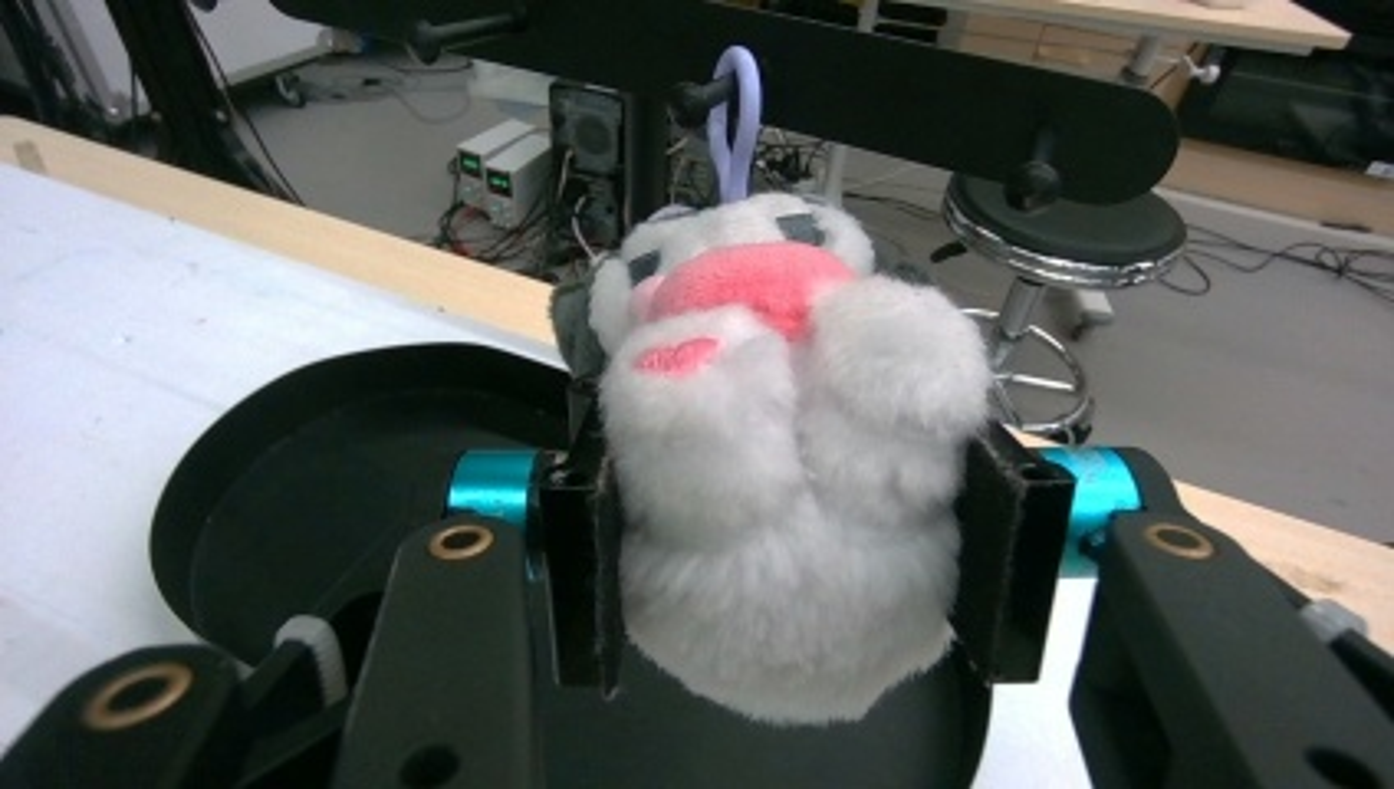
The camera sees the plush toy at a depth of 8.6 cm.
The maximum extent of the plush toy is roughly 7.3 cm.
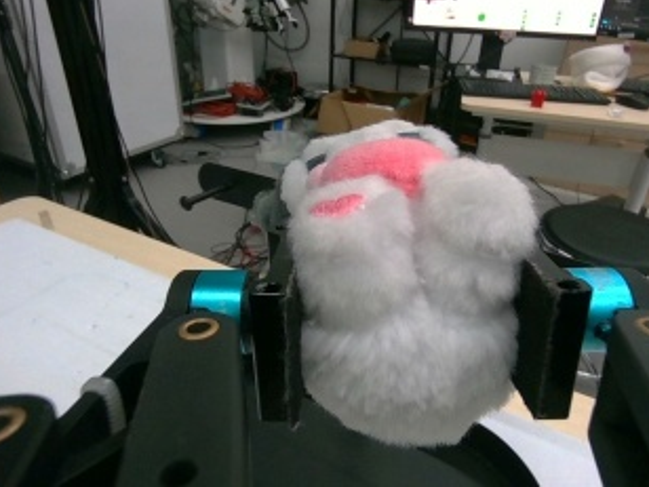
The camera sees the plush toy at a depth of 8.7 cm.
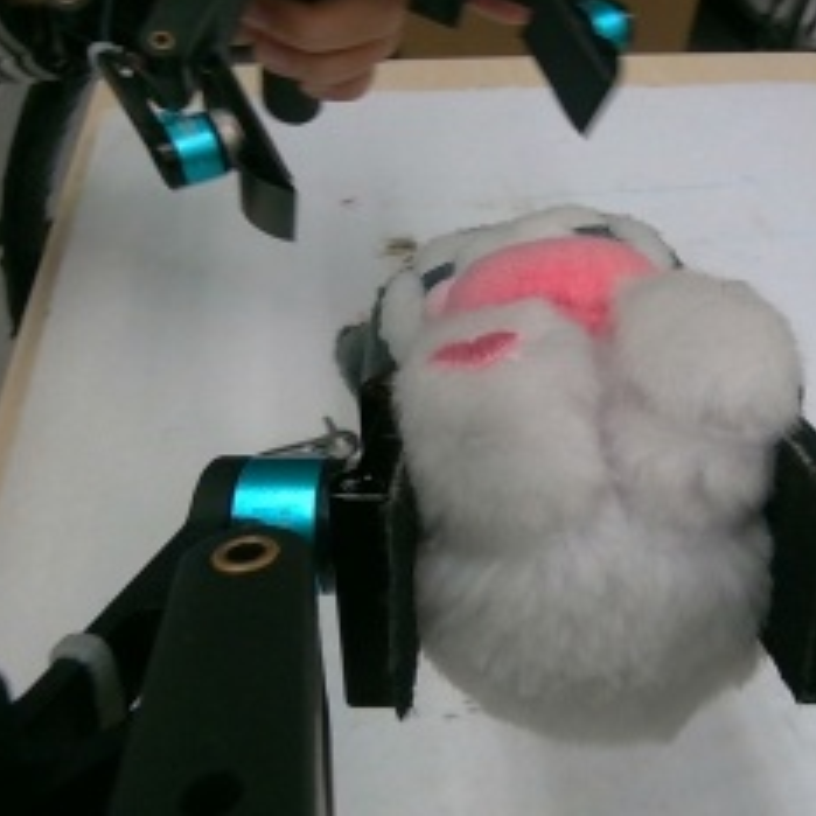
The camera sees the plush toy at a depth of 8.8 cm.
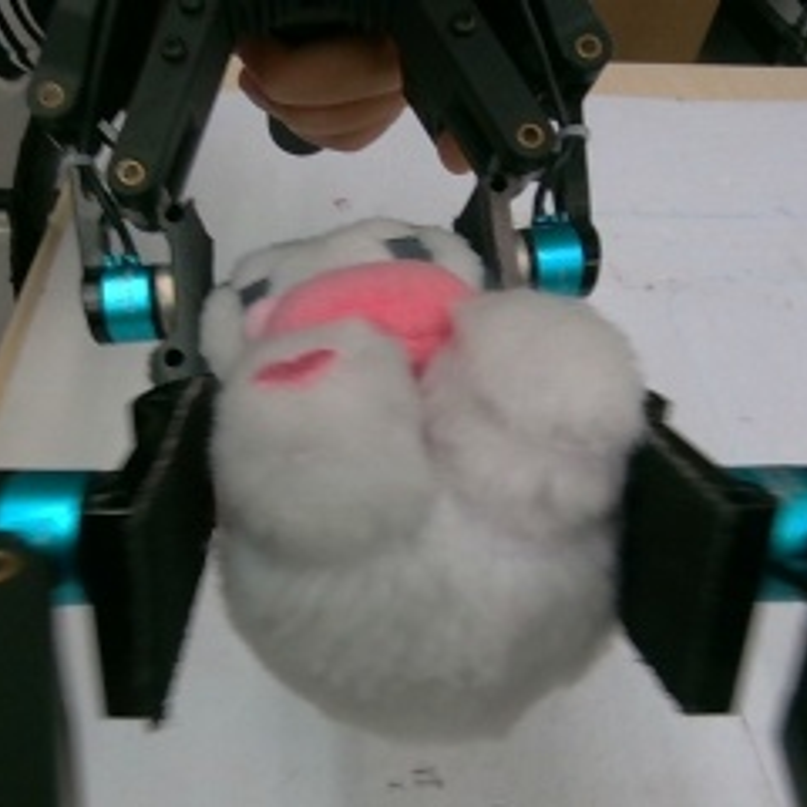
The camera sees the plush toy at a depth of 10.0 cm.
